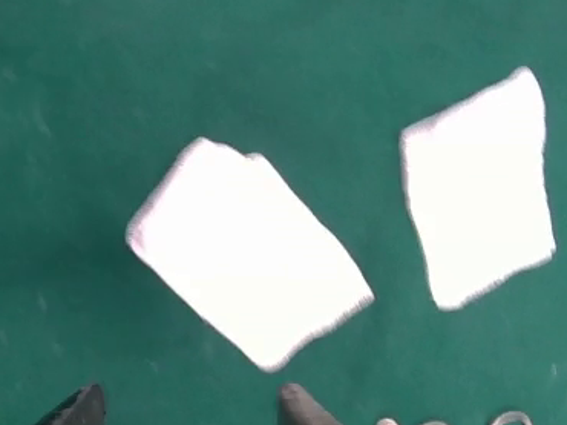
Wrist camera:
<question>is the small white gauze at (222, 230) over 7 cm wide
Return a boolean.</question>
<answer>false</answer>
